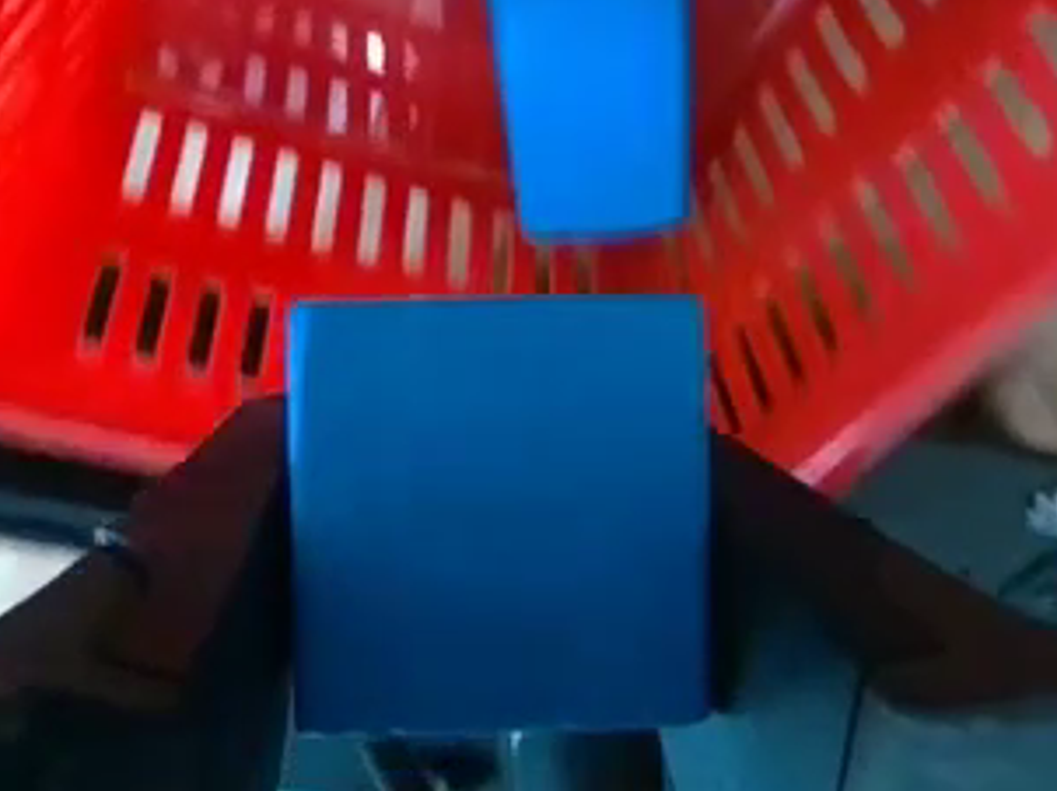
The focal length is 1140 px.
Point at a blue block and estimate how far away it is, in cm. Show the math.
Position in the image: (498, 512)
Endpoints: (495, 297), (507, 731)
Span in the image = √((507 − 495)² + (731 − 297)²) = 434 px
True span ≈ 3.1 cm
Depth = focal length × true span / span in the image = 1140 × 3.1 / 434 = 8.1 cm
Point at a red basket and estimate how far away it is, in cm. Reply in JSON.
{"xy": [75, 222], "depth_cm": 16.3}
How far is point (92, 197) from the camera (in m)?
0.17
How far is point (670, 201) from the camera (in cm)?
15.9
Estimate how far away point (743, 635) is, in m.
0.08
